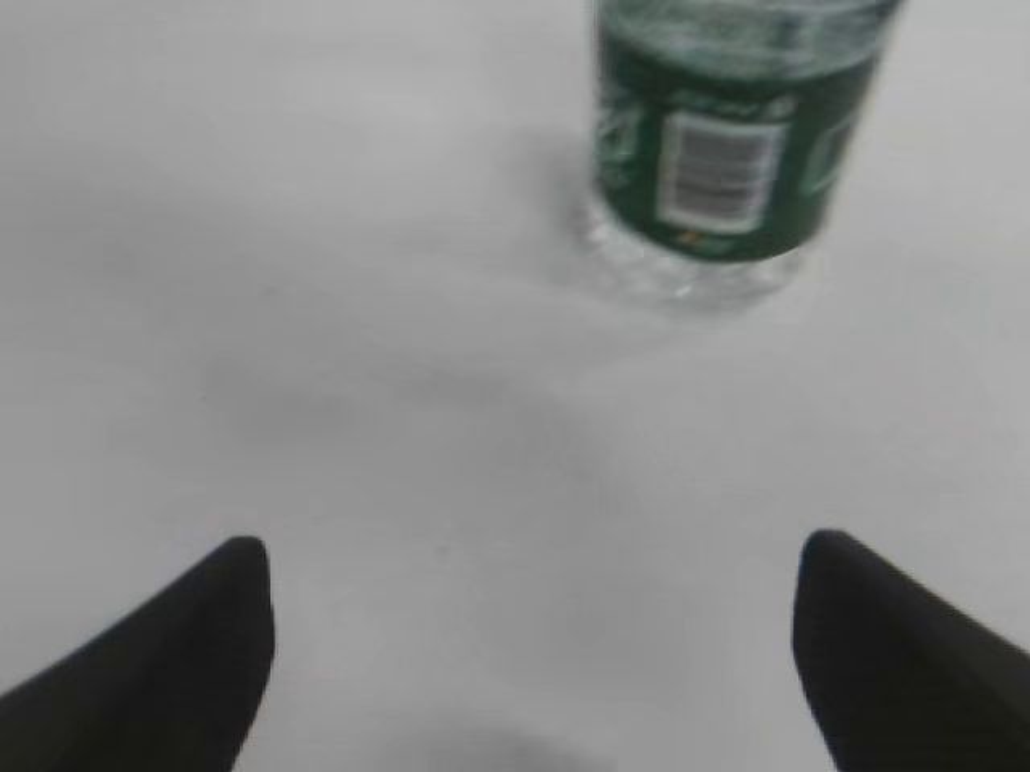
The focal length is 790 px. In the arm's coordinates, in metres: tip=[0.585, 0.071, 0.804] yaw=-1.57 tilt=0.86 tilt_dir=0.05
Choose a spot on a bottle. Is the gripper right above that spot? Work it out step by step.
Bottle: pixel (720, 153)
Spot straight below the gripper: (543, 652)
Gap right in the image ≈ 0.044 m
Gap up in the image ≈ 0.109 m
Image right, in the arm's axes = (cos(yaw), sin(yaw)) = (cos(-1.57), sin(-1.57)) = (0.001, -1.000)
Image up, in the arm's axes = (-sin(yaw), cos(yaw)) = (1.000, 0.001)
Move = gap right × image right + gap up × image up = 0.044 × (0.001, -1.000) + 0.109 × (1.000, 0.001) = (0.109, -0.044) m
Goal = tip + move = (0.585, 0.071) + (0.109, -0.044) = (0.694, 0.027) m
Distance to move = √(0.109² + (-0.044)²) = 0.118 m
Lined up (within 0.02 m)? 0.118 ≥ 0.02, so no
